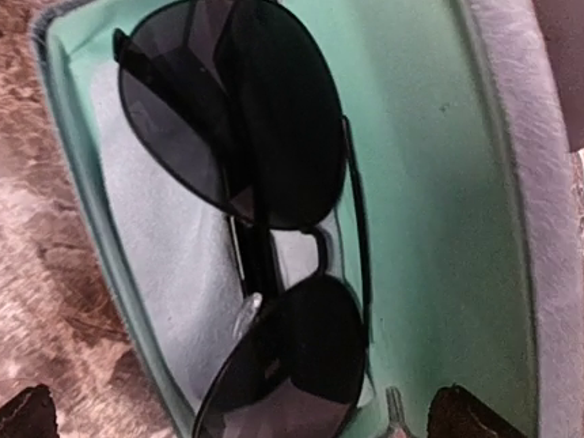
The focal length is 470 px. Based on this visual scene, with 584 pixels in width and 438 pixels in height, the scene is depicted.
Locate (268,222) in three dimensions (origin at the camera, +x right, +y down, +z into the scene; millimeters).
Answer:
(-6, 1, 108)

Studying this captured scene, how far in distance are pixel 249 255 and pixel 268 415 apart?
0.146 feet

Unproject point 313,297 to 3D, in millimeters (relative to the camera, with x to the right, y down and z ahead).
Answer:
(6, 20, 121)

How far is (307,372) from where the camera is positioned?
0.400 feet

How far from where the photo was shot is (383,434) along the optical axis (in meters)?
0.146

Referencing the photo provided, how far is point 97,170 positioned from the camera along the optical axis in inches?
4.64

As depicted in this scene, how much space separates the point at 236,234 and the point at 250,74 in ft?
0.151

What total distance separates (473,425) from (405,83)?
7.5 cm

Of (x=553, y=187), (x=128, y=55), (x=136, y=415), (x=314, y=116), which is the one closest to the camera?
(x=553, y=187)

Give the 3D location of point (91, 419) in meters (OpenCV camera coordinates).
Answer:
(-0.062, 0.065, 0.130)

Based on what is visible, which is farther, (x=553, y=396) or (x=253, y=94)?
(x=253, y=94)

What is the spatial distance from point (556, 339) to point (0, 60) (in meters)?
0.154

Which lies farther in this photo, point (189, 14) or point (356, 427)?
point (356, 427)

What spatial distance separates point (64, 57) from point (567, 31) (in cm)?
16.8

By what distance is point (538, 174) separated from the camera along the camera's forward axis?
6.8 cm

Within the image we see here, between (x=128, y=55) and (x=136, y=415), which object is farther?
(x=136, y=415)

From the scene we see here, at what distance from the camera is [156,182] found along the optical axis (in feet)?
0.410

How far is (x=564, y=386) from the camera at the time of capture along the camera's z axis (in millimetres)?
78

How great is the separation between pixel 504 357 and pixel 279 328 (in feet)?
0.180

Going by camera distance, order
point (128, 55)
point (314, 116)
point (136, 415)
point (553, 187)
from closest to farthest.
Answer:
point (553, 187), point (128, 55), point (314, 116), point (136, 415)

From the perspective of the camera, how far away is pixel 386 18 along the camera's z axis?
100 millimetres

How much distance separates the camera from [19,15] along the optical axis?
0.112 m

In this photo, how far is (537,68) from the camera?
0.217ft
